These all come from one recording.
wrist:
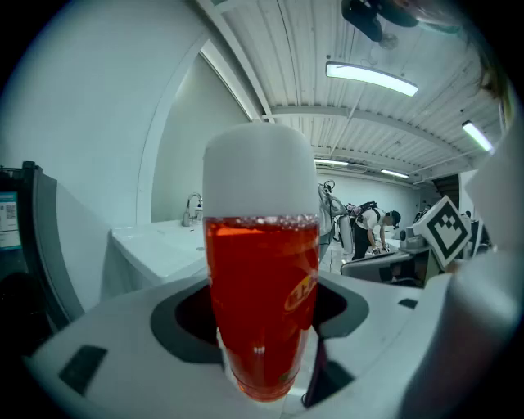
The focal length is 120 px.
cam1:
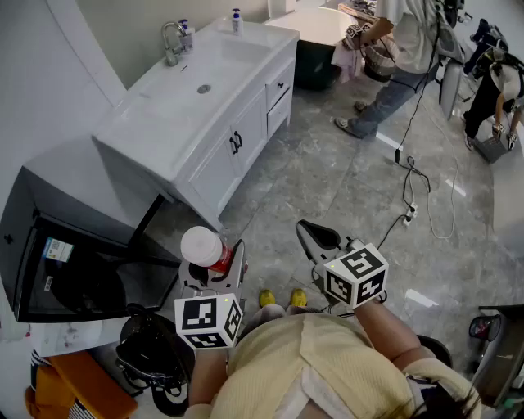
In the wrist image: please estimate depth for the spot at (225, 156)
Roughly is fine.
Approx. 6 centimeters
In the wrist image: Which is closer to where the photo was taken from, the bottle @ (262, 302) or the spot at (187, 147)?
The bottle @ (262, 302)
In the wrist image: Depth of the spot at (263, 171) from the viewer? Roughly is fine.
Approx. 6 centimeters
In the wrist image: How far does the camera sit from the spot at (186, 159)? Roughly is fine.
Approx. 94 centimeters
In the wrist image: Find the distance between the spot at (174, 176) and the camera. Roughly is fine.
Approx. 85 centimeters
